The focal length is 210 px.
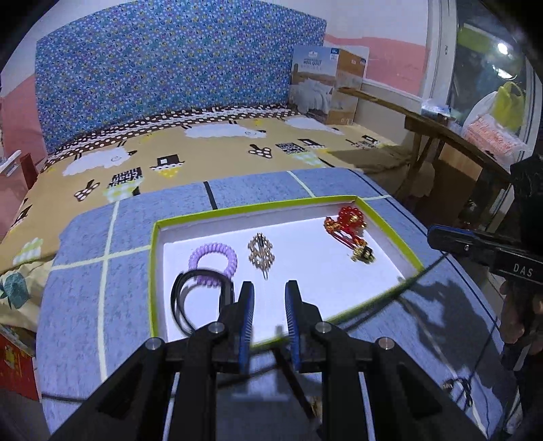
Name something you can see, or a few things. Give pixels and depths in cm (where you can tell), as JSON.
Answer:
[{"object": "cardboard box", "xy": [325, 85], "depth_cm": 97.2}, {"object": "tray", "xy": [155, 271], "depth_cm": 17.3}, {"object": "red bead bracelet", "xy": [349, 225]}, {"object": "bed", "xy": [203, 149], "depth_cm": 63.9}, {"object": "gold hair clip", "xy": [260, 254], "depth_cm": 22.6}, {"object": "purple coil hair tie", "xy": [214, 259]}]

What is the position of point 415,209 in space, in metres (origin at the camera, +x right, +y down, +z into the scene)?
(0.880, -0.143, 1.020)

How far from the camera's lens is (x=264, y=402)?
0.12 m

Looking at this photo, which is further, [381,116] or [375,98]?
[381,116]

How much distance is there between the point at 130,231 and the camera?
23.6 cm

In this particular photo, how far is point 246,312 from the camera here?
9.1 cm

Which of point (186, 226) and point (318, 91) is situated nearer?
point (186, 226)

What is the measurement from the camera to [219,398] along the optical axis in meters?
0.12

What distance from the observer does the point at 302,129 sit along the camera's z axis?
0.95 m

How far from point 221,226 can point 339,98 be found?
1.23m

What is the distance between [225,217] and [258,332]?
13.4cm

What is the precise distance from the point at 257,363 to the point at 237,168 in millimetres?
492

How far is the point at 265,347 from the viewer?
15.1 centimetres

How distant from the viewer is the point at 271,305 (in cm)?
18.6

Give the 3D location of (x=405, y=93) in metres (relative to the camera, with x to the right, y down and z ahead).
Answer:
(0.835, -0.853, 0.854)

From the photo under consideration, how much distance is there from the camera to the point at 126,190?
16.04 inches

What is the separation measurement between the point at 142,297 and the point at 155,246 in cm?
5.5

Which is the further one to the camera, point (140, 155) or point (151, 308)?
point (140, 155)
